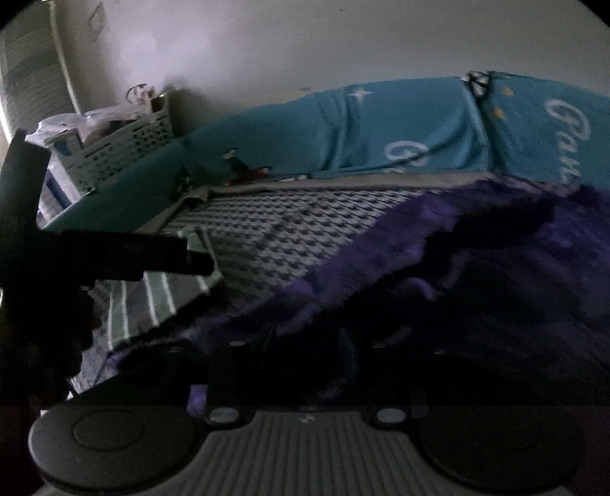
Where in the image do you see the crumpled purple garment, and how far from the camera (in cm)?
[476,286], 20.7 cm

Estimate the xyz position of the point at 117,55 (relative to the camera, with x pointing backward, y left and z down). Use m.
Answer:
(-0.663, 0.708, -0.783)

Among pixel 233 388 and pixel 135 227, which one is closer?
pixel 233 388

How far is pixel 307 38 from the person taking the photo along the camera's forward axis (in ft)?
1.50

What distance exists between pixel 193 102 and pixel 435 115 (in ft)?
2.17

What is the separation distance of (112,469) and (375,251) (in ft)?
0.91

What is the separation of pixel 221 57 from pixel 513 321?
2.588 ft

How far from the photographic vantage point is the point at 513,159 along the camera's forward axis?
0.32 meters

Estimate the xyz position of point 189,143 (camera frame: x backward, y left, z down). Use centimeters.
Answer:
(-66.8, 31.3, -32.2)

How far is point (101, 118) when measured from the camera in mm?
523

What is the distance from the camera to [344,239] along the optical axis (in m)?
0.35

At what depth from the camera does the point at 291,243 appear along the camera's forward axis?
1.257 ft

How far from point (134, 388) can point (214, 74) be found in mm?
786

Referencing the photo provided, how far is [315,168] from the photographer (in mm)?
522

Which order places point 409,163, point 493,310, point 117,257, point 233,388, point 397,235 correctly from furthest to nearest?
point 409,163, point 397,235, point 493,310, point 117,257, point 233,388

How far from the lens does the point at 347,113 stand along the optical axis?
0.44m

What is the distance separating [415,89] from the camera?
14.53 inches

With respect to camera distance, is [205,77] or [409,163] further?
[205,77]
